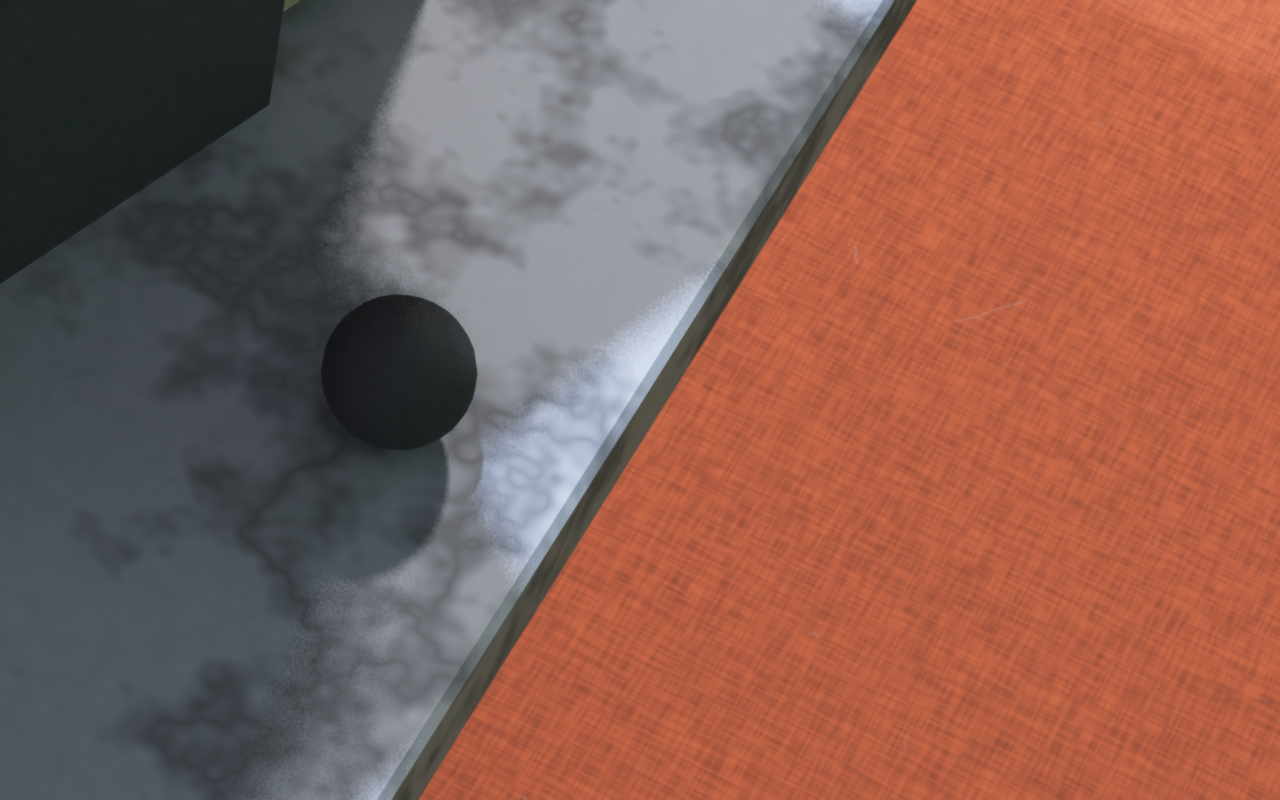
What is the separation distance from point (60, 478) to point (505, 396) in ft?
0.310

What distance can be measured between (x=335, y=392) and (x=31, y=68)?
8.8 cm

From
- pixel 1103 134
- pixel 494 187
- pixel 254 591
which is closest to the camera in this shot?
pixel 254 591

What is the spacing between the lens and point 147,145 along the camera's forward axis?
83.1 cm

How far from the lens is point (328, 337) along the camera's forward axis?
0.827 metres

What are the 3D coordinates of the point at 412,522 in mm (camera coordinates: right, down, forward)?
(-46, 25, 802)

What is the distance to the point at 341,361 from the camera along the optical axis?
793 mm

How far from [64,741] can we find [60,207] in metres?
0.122

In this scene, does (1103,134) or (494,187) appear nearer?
(494,187)

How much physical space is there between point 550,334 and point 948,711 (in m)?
0.774

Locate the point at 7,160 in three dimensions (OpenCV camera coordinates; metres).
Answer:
(-0.125, -0.047, 0.789)

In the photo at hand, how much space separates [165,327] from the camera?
82.1cm

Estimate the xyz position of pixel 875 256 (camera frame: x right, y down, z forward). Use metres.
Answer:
(0.102, -0.062, 1.725)

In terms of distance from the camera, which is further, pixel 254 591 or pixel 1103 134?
pixel 1103 134

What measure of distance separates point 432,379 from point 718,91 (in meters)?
0.131

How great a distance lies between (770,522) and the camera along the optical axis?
1.628 meters

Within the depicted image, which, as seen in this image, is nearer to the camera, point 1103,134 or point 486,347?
point 486,347

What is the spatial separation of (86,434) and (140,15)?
8.4 centimetres

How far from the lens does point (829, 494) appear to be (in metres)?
1.642

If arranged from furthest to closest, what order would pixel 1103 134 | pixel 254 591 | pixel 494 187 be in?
pixel 1103 134
pixel 494 187
pixel 254 591

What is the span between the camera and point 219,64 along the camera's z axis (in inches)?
32.79

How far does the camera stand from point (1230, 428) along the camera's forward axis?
1.701 metres

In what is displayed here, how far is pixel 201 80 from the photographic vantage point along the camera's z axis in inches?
32.72
